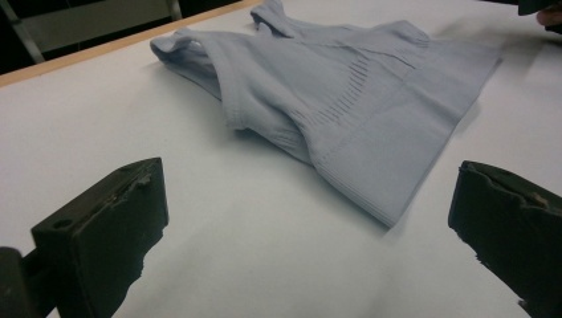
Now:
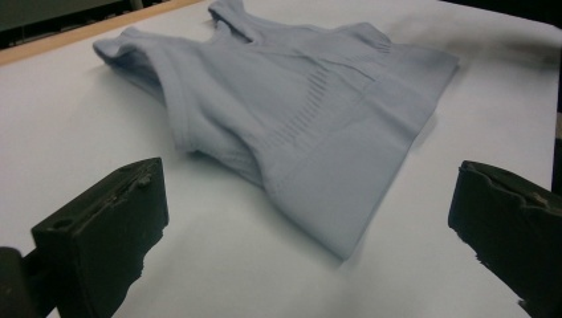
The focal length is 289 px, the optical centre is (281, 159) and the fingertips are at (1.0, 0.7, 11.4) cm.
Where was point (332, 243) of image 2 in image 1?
[377, 212]
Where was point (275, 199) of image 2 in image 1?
[320, 169]
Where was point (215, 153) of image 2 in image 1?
[263, 129]
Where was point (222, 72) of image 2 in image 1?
[268, 59]
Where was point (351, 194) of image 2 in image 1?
[394, 170]
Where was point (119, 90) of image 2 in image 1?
[172, 82]
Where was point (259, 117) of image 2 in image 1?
[303, 99]
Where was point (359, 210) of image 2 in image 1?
[403, 184]
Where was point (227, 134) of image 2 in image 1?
[275, 112]
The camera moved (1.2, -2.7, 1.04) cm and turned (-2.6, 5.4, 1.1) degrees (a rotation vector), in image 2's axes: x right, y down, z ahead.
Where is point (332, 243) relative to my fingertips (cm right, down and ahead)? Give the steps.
Match in image 1: (377, 212)
Lens distortion: small
Corrected for the turn = (377, 212) rotated by (2.6, -5.4, -1.1) degrees = (348, 196)
Disparity in y = 196 - 243 = -47 px
Pixels from centre = 196 - 159 = 37 px
Depth = (focal length × move down - pixels from centre × move ahead) / disparity = (289 × (-2.7) - 37 × 1.04) / (-47) = (-780.3 - 38.48) / (-47) = -818.78 / (-47) = 17.4 cm
Right of the camera = (x - centre x) × depth / focal length = (332 - 281) × 17.4 / 289 = 3.1 cm
Down from the camera = (y - centre y) × depth / focal length = (243 - 159) × 17.4 / 289 = 5.1 cm
Offset = (right, down, depth) - fingertips = (3.1, 5.1, 17.4) - (1.0, 0.7, 11.4) = (2.1, 4.4, 6.0) cm
Would the fingertips close on that exact spot? no
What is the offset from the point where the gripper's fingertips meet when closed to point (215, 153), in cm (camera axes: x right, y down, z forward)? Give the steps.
Match in image 1: (263, 129)
Lens distortion: small
Corrected for the turn = (263, 129) rotated by (2.6, -5.4, -1.1) degrees = (235, 116)
Disparity in y = 116 - 153 = -37 px
Pixels from centre = 116 - 159 = -43 px
Depth = (focal length × move down - pixels from centre × move ahead) / disparity = (289 × (-2.7) - (-43) × 1.04) / (-37) = (-780.3 - (-44.72)) / (-37) = -735.58 / (-37) = 19.9 cm
Right of the camera = (x - centre x) × depth / focal length = (215 - 281) × 19.9 / 289 = -4.5 cm
Down from the camera = (y - centre y) × depth / focal length = (153 - 159) × 19.9 / 289 = -0.4 cm
Offset = (right, down, depth) - fingertips = (-4.5, -0.4, 19.9) - (1.0, 0.7, 11.4) = (-5.5, -1.1, 8.5) cm
Would the fingertips close on that exact spot? no
